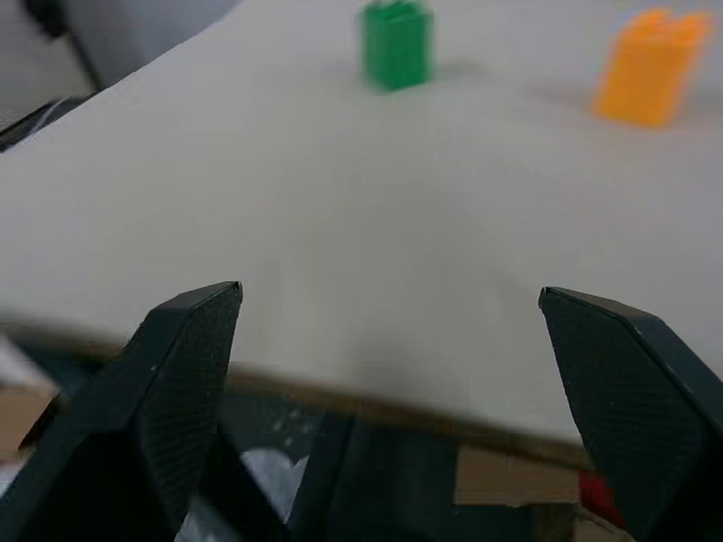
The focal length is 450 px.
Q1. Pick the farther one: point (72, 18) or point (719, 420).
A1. point (72, 18)

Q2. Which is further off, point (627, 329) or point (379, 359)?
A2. point (379, 359)

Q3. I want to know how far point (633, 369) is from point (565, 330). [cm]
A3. 2.4 centimeters

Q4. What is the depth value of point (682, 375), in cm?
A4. 6.3 centimeters

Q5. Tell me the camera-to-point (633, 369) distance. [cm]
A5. 7.0 centimeters

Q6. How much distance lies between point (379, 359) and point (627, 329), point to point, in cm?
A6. 7.8 centimeters

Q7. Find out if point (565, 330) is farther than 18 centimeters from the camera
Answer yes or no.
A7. no

